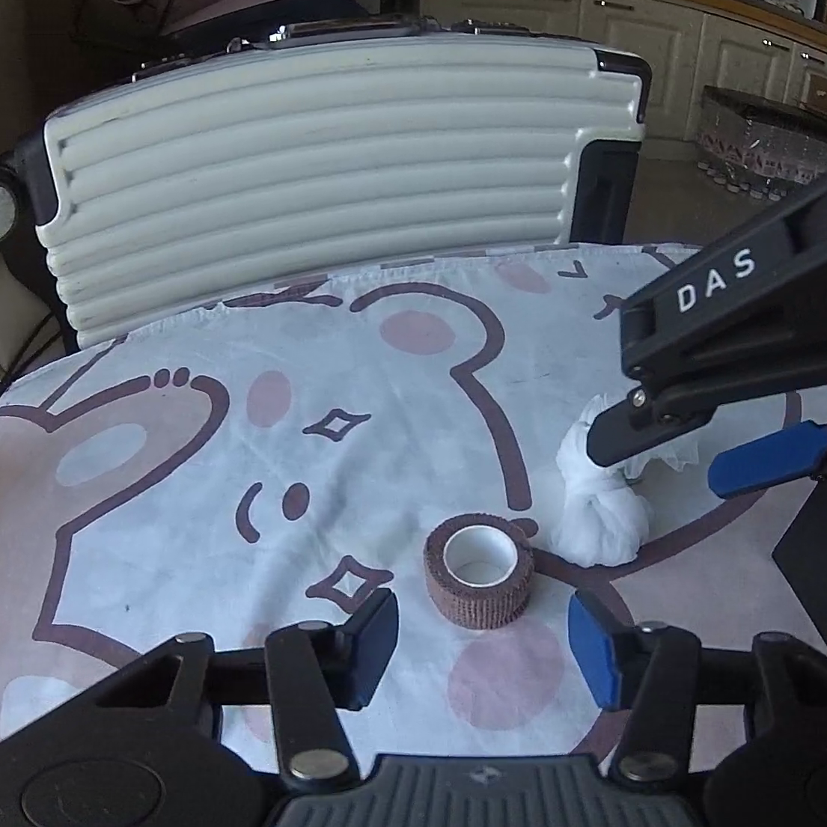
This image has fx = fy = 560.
Which side of the photo is the white ribbed suitcase near x=212, y=177 on, left or right?
Left
Hooking the white ribbed suitcase near x=212, y=177 and towing it leftward across the picture would take it which way, toward the centre or away from the centre?
Away from the centre
